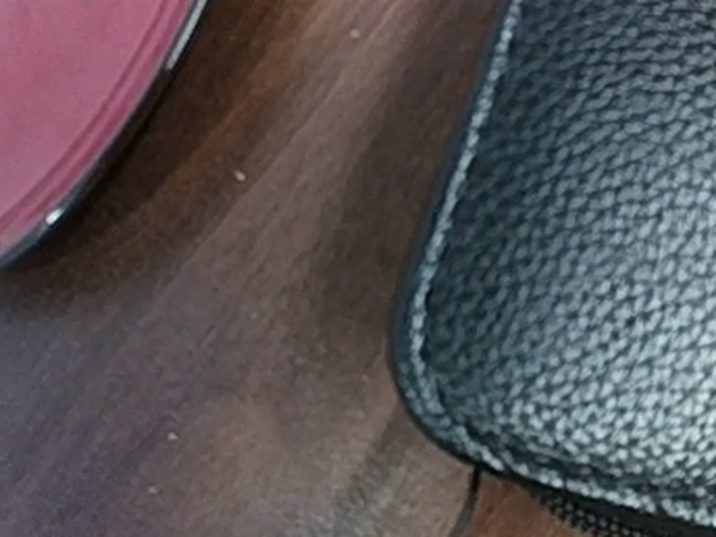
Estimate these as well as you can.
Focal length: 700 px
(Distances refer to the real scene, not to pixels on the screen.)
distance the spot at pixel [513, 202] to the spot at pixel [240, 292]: 6.7 centimeters.
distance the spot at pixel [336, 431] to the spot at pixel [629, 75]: 7.9 centimeters.
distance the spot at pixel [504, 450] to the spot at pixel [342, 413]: 5.1 centimeters.
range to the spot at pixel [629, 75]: 8.2 centimeters.
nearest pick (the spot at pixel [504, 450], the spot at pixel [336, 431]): The spot at pixel [504, 450].
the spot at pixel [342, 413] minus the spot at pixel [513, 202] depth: 4.3 centimeters.
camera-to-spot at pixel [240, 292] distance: 13.3 centimeters.
